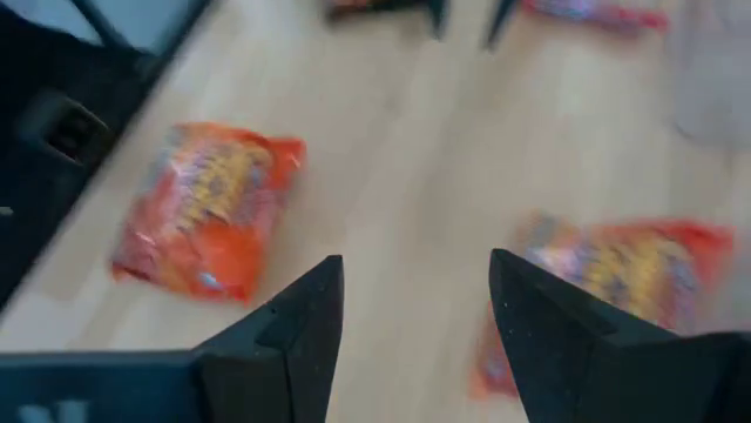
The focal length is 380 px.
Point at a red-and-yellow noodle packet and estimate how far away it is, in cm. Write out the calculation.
Position in the image: (204, 210)
Endpoints: (176, 290), (237, 129)
Size in pixels = sqrt((237 - 176)^2 + (290 - 129)^2) = 172 px
Physical size: about 13.2 cm
Distance = focal length * physical size / size in pixels = 380 * 13.2 / 172 = 29.2 cm
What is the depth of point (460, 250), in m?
0.298
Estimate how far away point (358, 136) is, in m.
0.343
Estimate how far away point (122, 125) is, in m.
0.358
